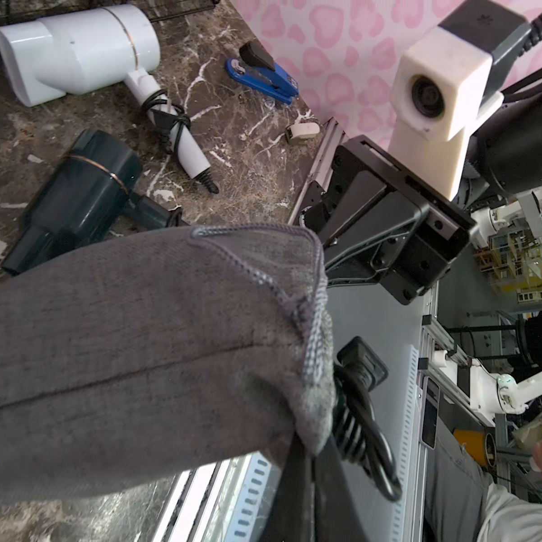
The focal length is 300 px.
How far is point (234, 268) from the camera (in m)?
0.099
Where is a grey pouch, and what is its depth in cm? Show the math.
Location: (142, 362)
Edges: (79, 249), (124, 487)
Size in pixels = sqrt((124 - 79)**2 + (487 - 249)**2) = 242 px
Physical size ~ 8.4 cm
Depth = focal length * physical size / size in pixels = 300 * 8.4 / 242 = 10.4 cm
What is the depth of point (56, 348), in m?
0.106
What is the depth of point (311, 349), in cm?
8.1
